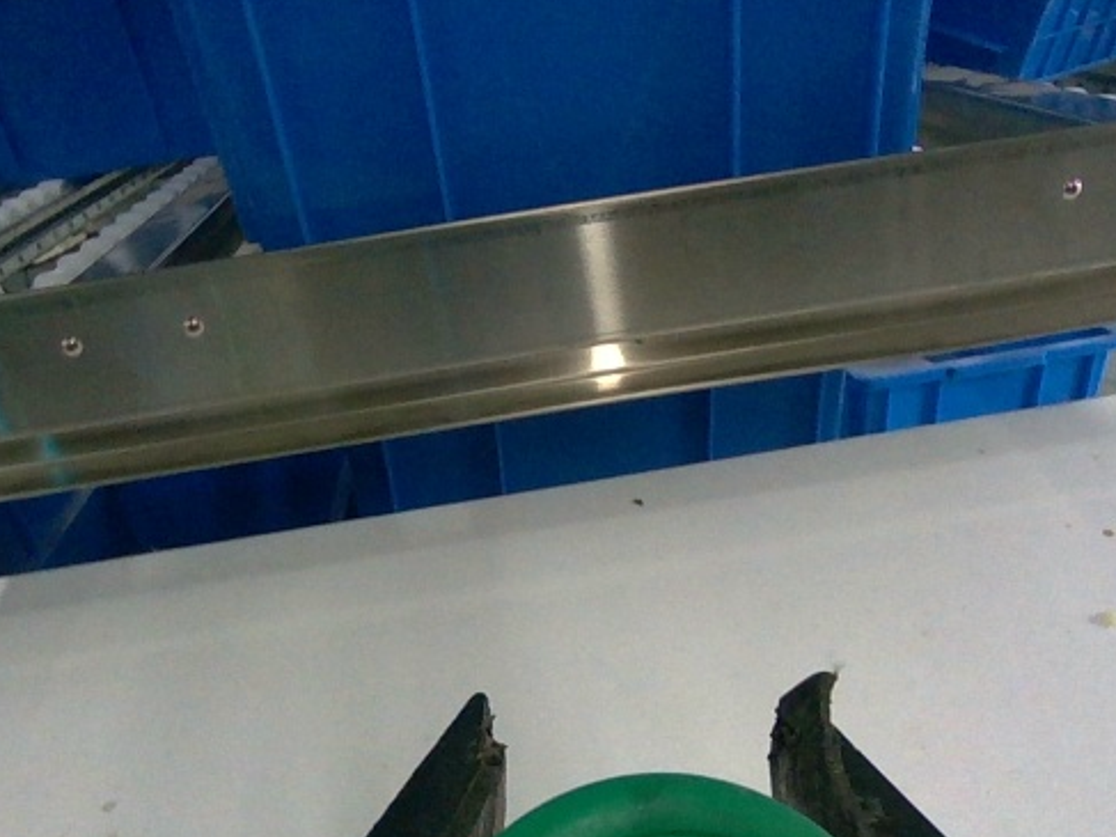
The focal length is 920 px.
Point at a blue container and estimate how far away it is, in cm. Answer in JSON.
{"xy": [390, 85], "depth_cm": 38.7}
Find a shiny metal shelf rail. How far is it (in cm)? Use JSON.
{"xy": [182, 381], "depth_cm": 42.8}
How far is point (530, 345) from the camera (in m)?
0.432
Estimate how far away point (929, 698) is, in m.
0.399
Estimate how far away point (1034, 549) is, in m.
0.459
